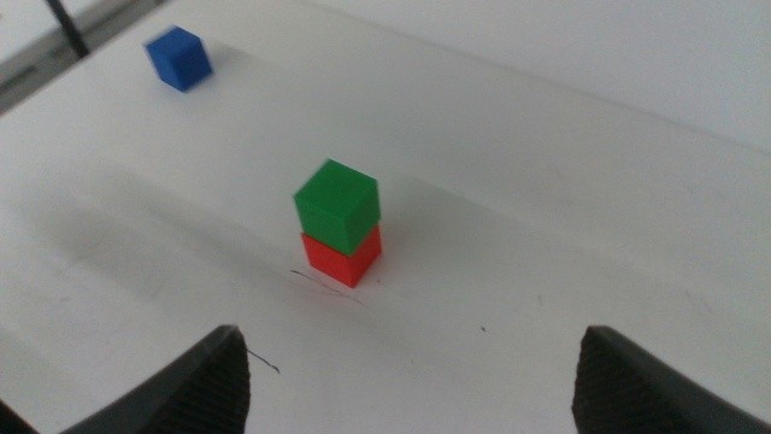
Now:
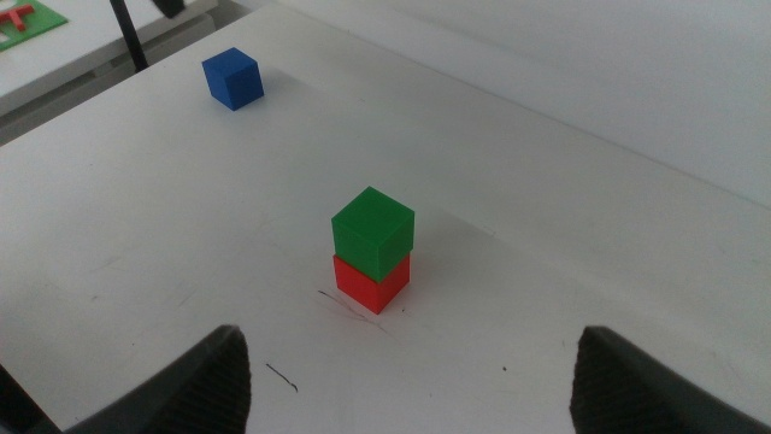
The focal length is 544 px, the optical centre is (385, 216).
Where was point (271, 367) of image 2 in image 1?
[251, 351]
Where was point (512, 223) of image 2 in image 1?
[480, 182]
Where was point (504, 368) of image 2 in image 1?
[482, 328]
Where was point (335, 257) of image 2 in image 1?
[303, 234]
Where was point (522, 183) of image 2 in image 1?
[486, 140]
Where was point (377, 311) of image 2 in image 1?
[352, 285]
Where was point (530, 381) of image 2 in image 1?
[510, 337]
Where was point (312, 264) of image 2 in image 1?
[282, 244]
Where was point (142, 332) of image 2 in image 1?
[113, 331]
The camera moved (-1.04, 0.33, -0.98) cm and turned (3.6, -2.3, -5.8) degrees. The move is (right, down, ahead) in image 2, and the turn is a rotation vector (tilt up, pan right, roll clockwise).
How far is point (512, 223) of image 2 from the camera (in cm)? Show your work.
Same point in image 1: (480, 182)
Lens distortion: small
Corrected for the turn = (480, 182) rotated by (-3.6, 2.3, 5.8) degrees = (504, 227)
Shift in x = 504 − 512 = -8 px, too small to triangulate
Depth by eye ≈ 57.4 cm
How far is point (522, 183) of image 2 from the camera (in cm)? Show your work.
Same point in image 1: (486, 140)
Lens distortion: small
Corrected for the turn = (486, 140) rotated by (-3.6, 2.3, 5.8) degrees = (514, 186)
Shift in x = 514 − 522 = -8 px, too small to triangulate
Depth by eye ≈ 61.0 cm
